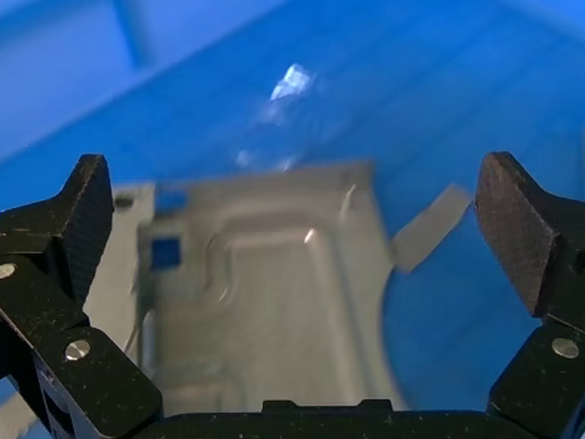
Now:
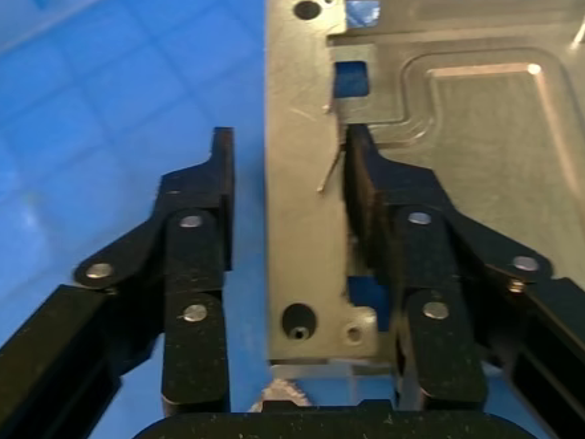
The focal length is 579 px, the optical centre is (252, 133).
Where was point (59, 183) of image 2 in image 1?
out of view
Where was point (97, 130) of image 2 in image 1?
out of view
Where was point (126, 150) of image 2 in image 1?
out of view
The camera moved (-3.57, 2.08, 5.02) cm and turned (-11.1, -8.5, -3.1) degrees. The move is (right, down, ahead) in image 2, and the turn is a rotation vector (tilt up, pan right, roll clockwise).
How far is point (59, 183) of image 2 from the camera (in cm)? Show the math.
In image 1: out of view, so can't triangulate
Depth by eye ≈ 21.4 cm
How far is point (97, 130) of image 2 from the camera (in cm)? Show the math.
In image 1: out of view, so can't triangulate
Depth by eye ≈ 22.4 cm
